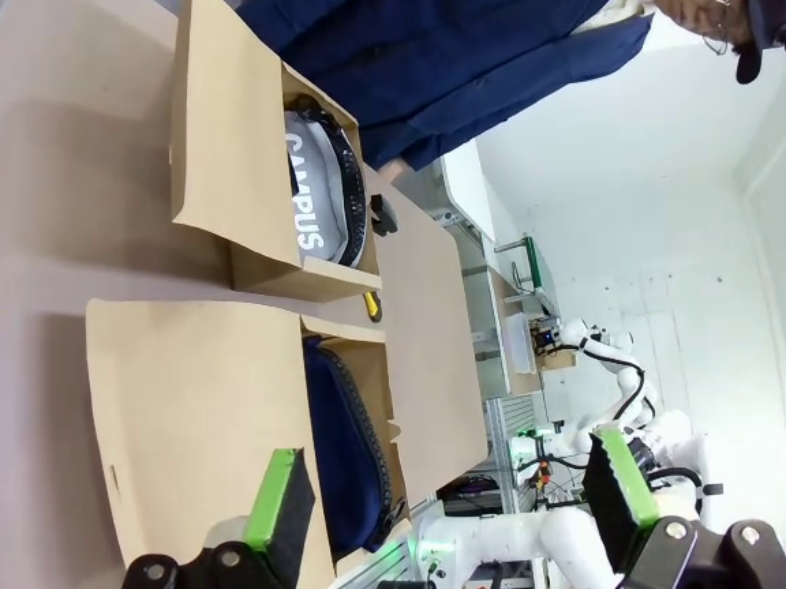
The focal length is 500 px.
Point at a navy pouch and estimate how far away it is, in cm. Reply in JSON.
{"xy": [345, 453], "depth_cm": 45.7}
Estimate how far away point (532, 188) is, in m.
3.342
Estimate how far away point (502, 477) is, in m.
2.199
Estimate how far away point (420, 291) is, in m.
0.999
